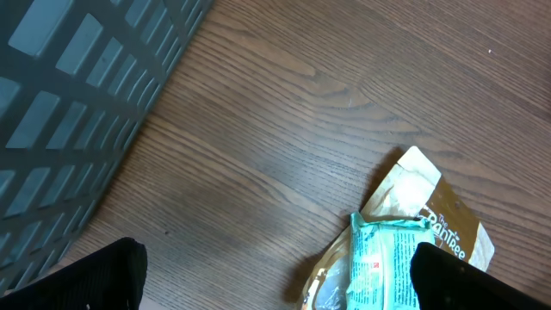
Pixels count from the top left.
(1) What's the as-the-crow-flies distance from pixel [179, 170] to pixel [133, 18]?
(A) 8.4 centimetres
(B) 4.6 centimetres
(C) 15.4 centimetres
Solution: C
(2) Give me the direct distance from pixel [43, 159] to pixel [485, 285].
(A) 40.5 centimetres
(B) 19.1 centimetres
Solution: B
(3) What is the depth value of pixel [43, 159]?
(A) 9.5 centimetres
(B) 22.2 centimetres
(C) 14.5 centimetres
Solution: C
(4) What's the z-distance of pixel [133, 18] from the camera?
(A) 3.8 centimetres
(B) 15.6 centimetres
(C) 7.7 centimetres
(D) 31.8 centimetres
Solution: B
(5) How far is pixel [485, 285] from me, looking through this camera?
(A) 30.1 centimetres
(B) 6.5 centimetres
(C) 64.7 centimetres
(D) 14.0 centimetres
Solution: B
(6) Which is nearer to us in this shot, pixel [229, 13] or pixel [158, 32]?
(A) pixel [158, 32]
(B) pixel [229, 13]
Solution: A
